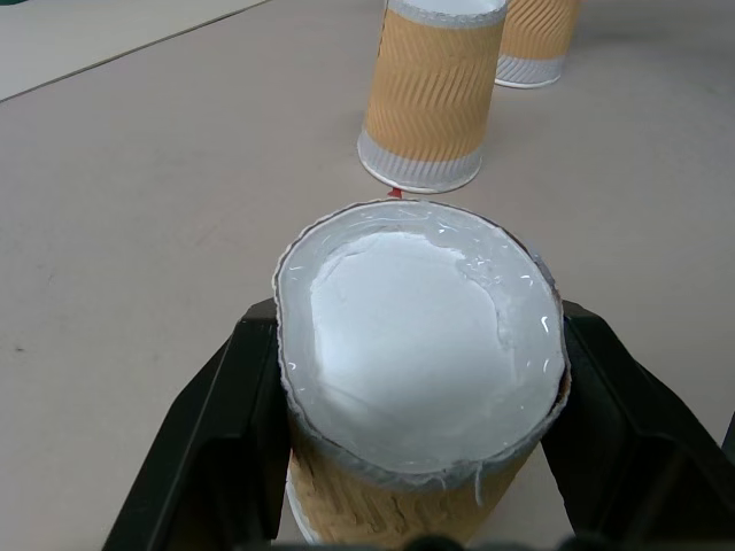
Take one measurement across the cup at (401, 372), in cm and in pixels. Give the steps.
Actual size ≈ 4.4 cm
Edges: (281, 380), (568, 362)
Size in pixels = √((568 − 281)² + (380 − 362)²) = 288 px
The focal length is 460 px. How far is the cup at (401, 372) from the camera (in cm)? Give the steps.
Depth = focal length × actual size / size in pixels = 460 × 4.4 / 288 = 7.0 cm
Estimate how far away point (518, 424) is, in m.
0.07
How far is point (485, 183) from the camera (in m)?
0.24
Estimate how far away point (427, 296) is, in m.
0.08
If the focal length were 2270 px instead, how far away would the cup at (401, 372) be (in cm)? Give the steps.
Depth = focal length × actual size / size in pixels = 2270 × 4.4 / 288 = 34.7 cm
